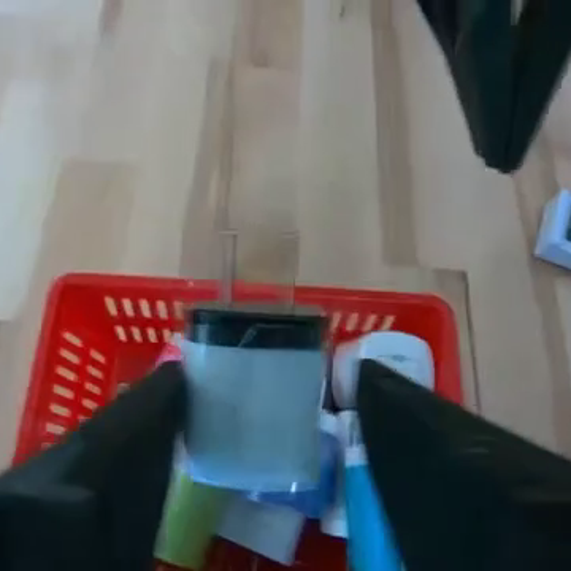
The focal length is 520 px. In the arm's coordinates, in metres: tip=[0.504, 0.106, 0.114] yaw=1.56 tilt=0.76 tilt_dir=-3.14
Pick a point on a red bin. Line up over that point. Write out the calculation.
Red bin: at (94, 302)
Spot straight below the gripper: (270, 379)
Offset right in the picture ~ -0.063 m
Offset up in the picture ~ 0.051 m
Picture right, in the arm's axes = (cos(yaw), sin(yaw)) = (cos(1.56), sin(1.56)) = (0.011, 1.000)
Picture up, in the arm's axes = (-sin(yaw), cos(yaw)) = (-1.000, 0.011)
Move = offset right * picture right + offset up * picture up = -0.063 * (0.011, 1.000) + 0.051 * (-1.000, 0.011) = (-0.052, -0.062) m
Goal = tip + move = (0.504, 0.106) + (-0.052, -0.062) = (0.452, 0.044) m
Length of the move = sqrt((-0.052)**2 + (-0.062)**2) = 0.081 m
Lined up already (within 0.02 m)? 0.081 >= 0.02, so no
